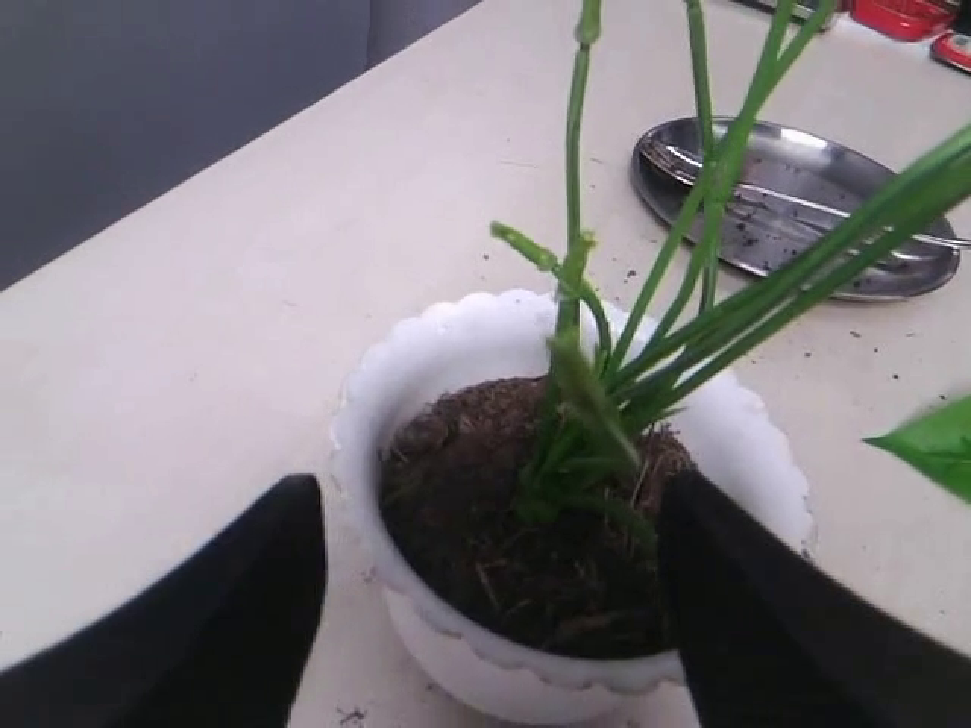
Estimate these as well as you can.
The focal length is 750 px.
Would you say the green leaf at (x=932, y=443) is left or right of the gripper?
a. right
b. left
a
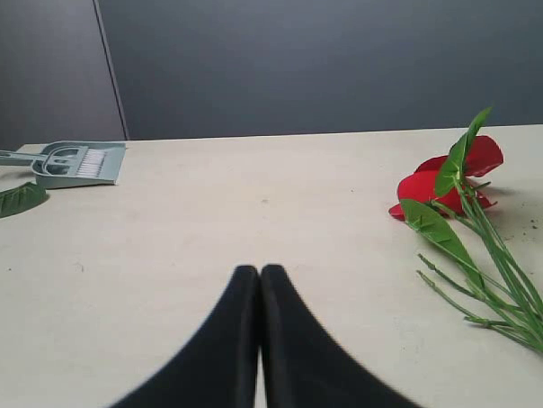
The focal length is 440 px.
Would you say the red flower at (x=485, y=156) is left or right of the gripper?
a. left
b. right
b
